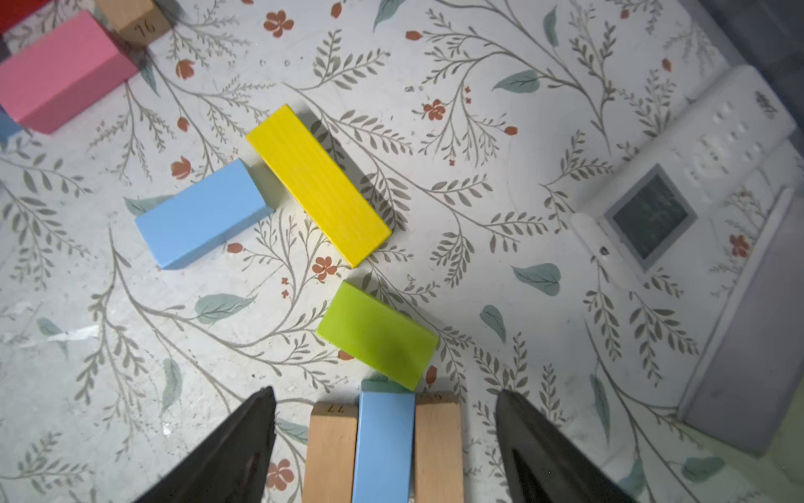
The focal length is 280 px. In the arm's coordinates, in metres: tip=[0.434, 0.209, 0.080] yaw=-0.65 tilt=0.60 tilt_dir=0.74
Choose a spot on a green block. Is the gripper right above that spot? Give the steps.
Green block: pixel (361, 325)
Going straight down, the gripper lands at: (379, 362)
Gap right in the image ≈ -0.010 m
Gap up in the image ≈ 0.018 m
Image right, in the arm's axes = (cos(yaw), sin(yaw)) = (cos(-0.65), sin(-0.65)) = (0.796, -0.605)
Image up, in the arm's axes = (-sin(yaw), cos(yaw)) = (0.605, 0.796)
Move = gap right · image right + gap up · image up = -0.010 · (0.796, -0.605) + 0.018 · (0.605, 0.796) = (0.003, 0.020) m
Goal = tip + move = (0.434, 0.209) + (0.003, 0.020) = (0.437, 0.229) m
Distance to move = √(0.003² + 0.020²) = 0.02022 m
Lined up (within 0.02 m)? 0.02022 ≥ 0.02, so no
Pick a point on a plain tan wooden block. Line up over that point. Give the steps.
Plain tan wooden block: pixel (333, 418)
Going straight down, the gripper lands at: (379, 362)
Gap right in the image ≈ -0.023 m
Gap up in the image ≈ -0.026 m
Image right, in the arm's axes = (cos(yaw), sin(yaw)) = (cos(-0.65), sin(-0.65)) = (0.796, -0.605)
Image up, in the arm's axes = (-sin(yaw), cos(yaw)) = (0.605, 0.796)
Move = gap right · image right + gap up · image up = -0.023 · (0.796, -0.605) + (-0.026) · (0.605, 0.796) = (-0.034, -0.007) m
Goal = tip + move = (0.434, 0.209) + (-0.034, -0.007) = (0.400, 0.202) m
Distance to move = √((-0.034)² + (-0.007)²) = 0.035 m
Lined up before the move (within 0.02 m)? 0.035 ≥ 0.02, so no
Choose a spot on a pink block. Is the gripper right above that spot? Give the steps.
Pink block: pixel (73, 65)
Going straight down, the gripper lands at: (379, 362)
Gap right in the image ≈ -0.162 m
Gap up in the image ≈ 0.142 m
Image right, in the arm's axes = (cos(yaw), sin(yaw)) = (cos(-0.65), sin(-0.65)) = (0.796, -0.605)
Image up, in the arm's axes = (-sin(yaw), cos(yaw)) = (0.605, 0.796)
Move = gap right · image right + gap up · image up = -0.162 · (0.796, -0.605) + 0.142 · (0.605, 0.796) = (-0.043, 0.211) m
Goal = tip + move = (0.434, 0.209) + (-0.043, 0.211) = (0.391, 0.420) m
Distance to move = √((-0.043)² + 0.211²) = 0.215 m
Lined up (within 0.02 m)? 0.215 ≥ 0.02, so no
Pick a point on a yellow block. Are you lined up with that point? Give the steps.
Yellow block: pixel (283, 142)
Going straight down, the gripper lands at: (379, 362)
Gap right in the image ≈ -0.054 m
Gap up in the image ≈ 0.109 m
Image right, in the arm's axes = (cos(yaw), sin(yaw)) = (cos(-0.65), sin(-0.65)) = (0.796, -0.605)
Image up, in the arm's axes = (-sin(yaw), cos(yaw)) = (0.605, 0.796)
Move = gap right · image right + gap up · image up = -0.054 · (0.796, -0.605) + 0.109 · (0.605, 0.796) = (0.023, 0.119) m
Goal = tip + move = (0.434, 0.209) + (0.023, 0.119) = (0.457, 0.328) m
Distance to move = √(0.023² + 0.119²) = 0.121 m
Lined up (within 0.02 m)? 0.121 ≥ 0.02, so no
